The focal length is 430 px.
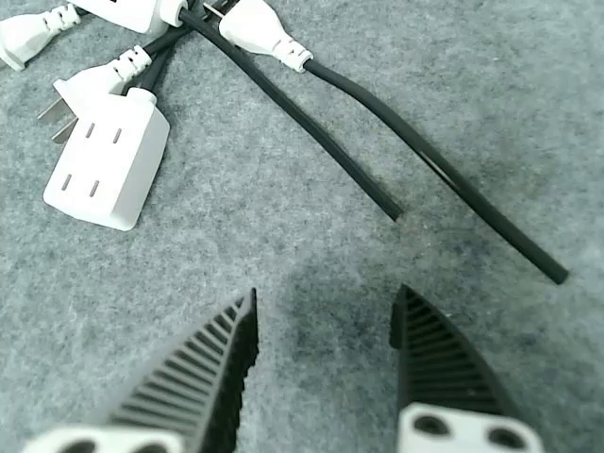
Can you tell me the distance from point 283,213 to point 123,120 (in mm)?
70

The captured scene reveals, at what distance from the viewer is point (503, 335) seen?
0.138m

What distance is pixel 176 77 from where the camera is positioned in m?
0.184

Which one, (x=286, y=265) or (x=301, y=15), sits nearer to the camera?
(x=286, y=265)

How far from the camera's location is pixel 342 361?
0.468 feet

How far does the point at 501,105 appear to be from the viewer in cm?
16.0

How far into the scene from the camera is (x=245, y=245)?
159 mm

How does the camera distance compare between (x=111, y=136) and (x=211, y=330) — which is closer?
(x=211, y=330)

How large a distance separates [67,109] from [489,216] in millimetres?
175

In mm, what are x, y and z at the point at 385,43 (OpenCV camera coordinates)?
(35, -75, 175)

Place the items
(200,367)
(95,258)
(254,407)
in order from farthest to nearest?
(95,258) → (254,407) → (200,367)

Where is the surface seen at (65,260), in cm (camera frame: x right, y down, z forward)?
(-9.2, 1.3, 16.8)

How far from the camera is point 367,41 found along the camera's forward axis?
17.6 cm

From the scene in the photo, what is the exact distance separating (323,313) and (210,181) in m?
0.068

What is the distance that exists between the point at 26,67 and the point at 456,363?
221mm

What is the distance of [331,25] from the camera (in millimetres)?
181

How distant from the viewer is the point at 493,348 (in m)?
0.138

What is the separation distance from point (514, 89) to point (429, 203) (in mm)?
56

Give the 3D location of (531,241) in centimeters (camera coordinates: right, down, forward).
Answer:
(7.7, 0.5, 14.2)

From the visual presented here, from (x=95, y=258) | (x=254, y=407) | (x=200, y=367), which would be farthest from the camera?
(x=95, y=258)

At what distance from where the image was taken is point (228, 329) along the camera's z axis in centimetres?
10.5

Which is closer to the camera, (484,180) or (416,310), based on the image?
(416,310)
